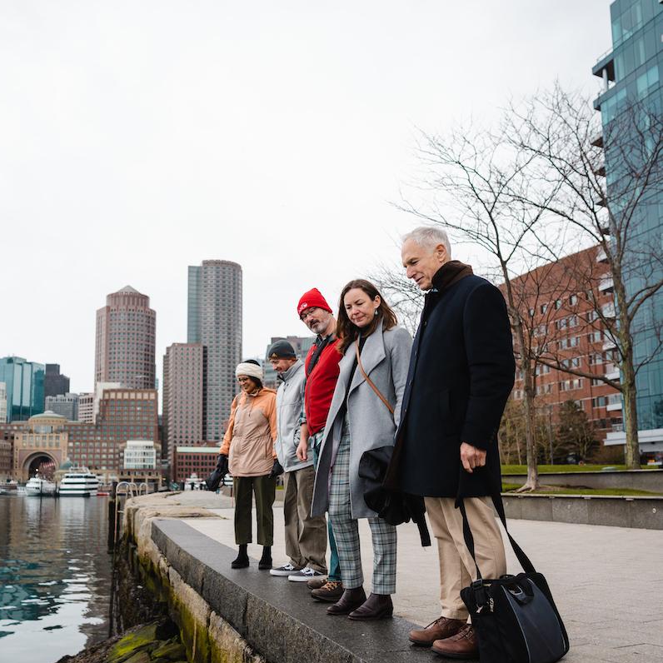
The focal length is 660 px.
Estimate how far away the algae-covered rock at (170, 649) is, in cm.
607.4
